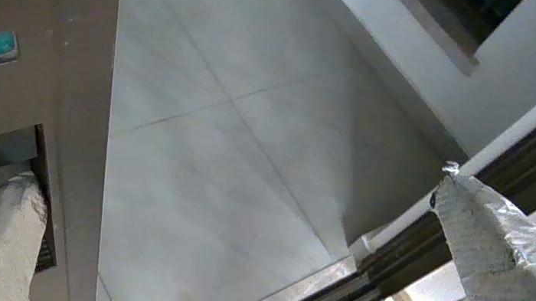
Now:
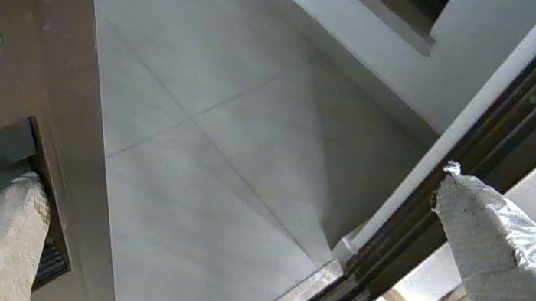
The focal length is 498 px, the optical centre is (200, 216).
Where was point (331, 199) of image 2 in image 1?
[354, 198]
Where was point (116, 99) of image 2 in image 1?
[162, 70]
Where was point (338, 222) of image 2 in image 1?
[358, 221]
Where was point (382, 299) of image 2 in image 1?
[391, 300]
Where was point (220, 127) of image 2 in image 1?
[257, 113]
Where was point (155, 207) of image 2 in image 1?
[187, 180]
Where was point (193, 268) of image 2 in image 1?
[216, 243]
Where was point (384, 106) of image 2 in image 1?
[416, 118]
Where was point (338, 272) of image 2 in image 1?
[352, 268]
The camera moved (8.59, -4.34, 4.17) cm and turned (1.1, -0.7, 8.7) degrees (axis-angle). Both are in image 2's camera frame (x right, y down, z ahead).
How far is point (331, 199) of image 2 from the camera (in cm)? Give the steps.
In image 1: (354, 198)
Lens distortion: small
With the camera's turn undone = (354, 198) rotated by (-1.1, 0.7, -8.7) degrees = (357, 184)
Parallax in x = 357 - 331 = 26 px
Pixels from centre = 357 - 200 = 157 px
Depth = (focal length × move right - pixels from centre × move ahead) / parallax = (498 × 8.59 - 157 × 4.17) / 26 = (4277.82 - 654.69) / 26 = 3623.13 / 26 = 139.4 cm
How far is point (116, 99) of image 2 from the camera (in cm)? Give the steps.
In image 1: (162, 70)
Lens distortion: small
With the camera's turn undone = (162, 70) rotated by (-1.1, 0.7, -8.7) degrees = (147, 87)
Parallax in x = 147 - 116 = 31 px
Pixels from centre = 147 - 200 = -53 px
Depth = (focal length × move right - pixels from centre × move ahead) / parallax = (498 × 8.59 - (-53) × 4.17) / 31 = (4277.82 - (-221.01)) / 31 = 4498.83 / 31 = 145.1 cm
